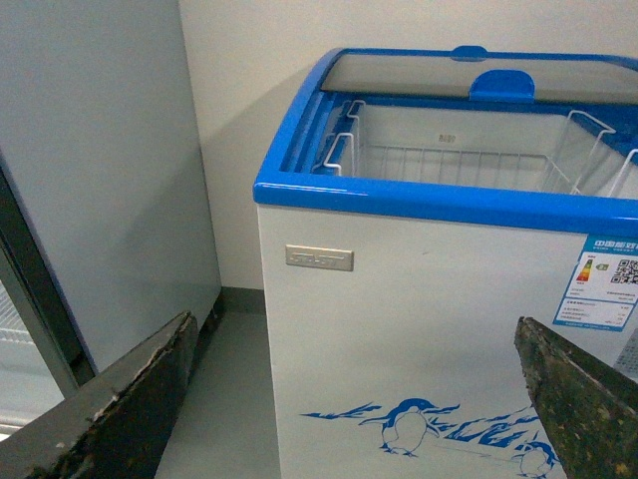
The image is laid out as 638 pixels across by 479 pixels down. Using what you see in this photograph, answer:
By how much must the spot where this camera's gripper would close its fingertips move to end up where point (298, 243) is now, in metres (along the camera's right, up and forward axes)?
(-0.029, 0.023, 0.308)

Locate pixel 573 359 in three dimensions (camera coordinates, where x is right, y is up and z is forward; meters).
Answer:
(0.053, -0.024, 0.082)

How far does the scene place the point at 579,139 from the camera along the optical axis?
2.311ft

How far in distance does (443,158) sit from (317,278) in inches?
22.36

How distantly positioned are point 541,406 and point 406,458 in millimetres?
557

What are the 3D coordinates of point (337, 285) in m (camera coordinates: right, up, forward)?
(0.020, -0.044, 0.427)

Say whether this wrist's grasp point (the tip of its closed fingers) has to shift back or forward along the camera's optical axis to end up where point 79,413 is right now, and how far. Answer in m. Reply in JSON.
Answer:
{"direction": "back", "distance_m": 0.037}

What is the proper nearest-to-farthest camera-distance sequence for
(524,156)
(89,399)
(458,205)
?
(89,399) < (458,205) < (524,156)

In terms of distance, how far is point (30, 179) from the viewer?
0.517 meters

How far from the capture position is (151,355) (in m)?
0.079

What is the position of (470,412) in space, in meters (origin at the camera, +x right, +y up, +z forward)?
(0.189, -0.209, 0.494)

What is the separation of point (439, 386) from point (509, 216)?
0.237 metres

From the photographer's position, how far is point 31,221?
52.3 centimetres

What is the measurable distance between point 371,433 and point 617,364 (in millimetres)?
310

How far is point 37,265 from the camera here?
54.1cm

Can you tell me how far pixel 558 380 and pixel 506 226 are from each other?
29.8 centimetres

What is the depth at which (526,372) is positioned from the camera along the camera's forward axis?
0.315 ft

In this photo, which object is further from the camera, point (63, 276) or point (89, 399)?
point (63, 276)

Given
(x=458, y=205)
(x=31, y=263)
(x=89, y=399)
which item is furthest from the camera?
(x=31, y=263)

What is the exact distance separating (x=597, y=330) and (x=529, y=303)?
0.077 metres

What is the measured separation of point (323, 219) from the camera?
388mm

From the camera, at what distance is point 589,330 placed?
0.401 meters

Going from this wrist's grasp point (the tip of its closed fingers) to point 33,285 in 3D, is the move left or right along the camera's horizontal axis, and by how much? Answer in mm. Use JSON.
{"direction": "left", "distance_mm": 398}

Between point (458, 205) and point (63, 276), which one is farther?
point (63, 276)

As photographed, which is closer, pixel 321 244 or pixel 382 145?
pixel 321 244

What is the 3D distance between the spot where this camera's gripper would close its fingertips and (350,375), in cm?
42.0

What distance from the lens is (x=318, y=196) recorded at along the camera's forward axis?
0.374 metres
